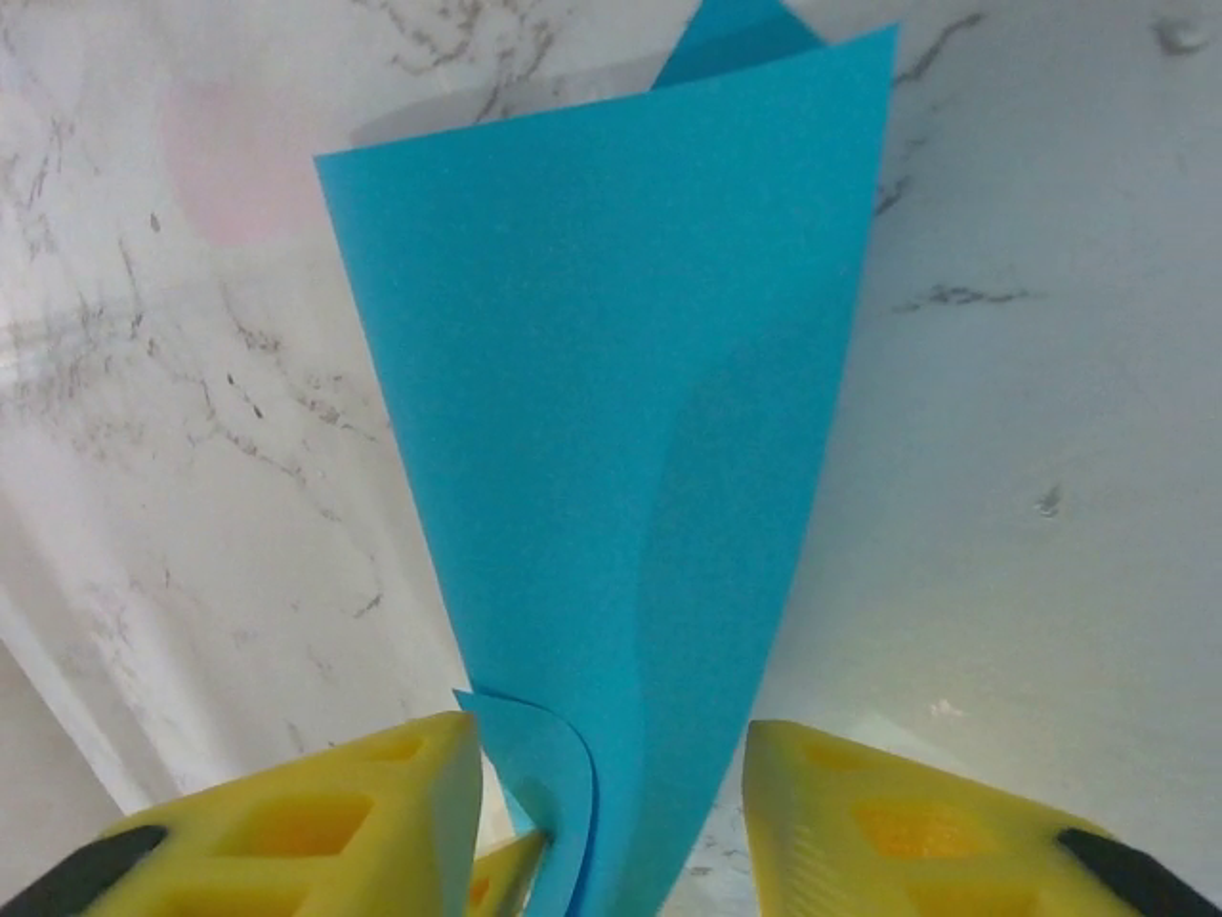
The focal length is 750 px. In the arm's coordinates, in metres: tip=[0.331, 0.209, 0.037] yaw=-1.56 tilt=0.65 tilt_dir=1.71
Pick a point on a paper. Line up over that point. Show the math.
Paper: at (604, 291)
Where the gripper would land: (701, 662)
Offset right in the picture ≈ -0.015 m
Offset up in the picture ≈ 0.051 m
Picture right, in the arm's axes = (cos(yaw), sin(yaw)) = (cos(-1.56), sin(-1.56)) = (0.011, -1.000)
Picture up, in the arm's axes = (-sin(yaw), cos(yaw)) = (1.000, 0.011)
Move = offset right * picture right + offset up * picture up = -0.015 * (0.011, -1.000) + 0.051 * (1.000, 0.011) = (0.051, 0.016) m
Target = tip + move = (0.331, 0.209) + (0.051, 0.016) = (0.382, 0.225) m
Distance to move = sqrt(0.051^2 + 0.016^2) = 0.053 m
Already lined up (within 0.02 m)? 0.053 >= 0.02, so no
